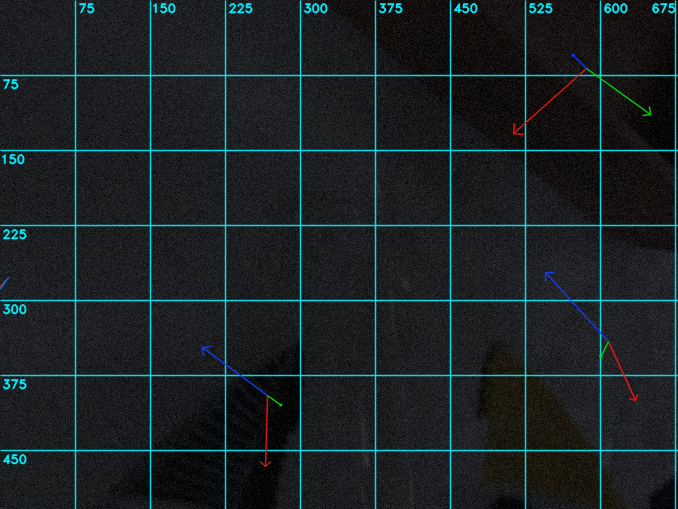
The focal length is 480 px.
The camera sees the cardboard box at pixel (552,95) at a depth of 132 millimetres.
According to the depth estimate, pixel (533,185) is 192 millimetres from the camera.
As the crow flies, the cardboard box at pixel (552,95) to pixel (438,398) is 117 millimetres.
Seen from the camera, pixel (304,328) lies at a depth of 171 millimetres.
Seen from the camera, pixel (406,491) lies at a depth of 191 millimetres.
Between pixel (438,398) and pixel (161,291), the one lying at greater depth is pixel (438,398).
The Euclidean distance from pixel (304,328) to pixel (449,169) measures 79 millimetres.
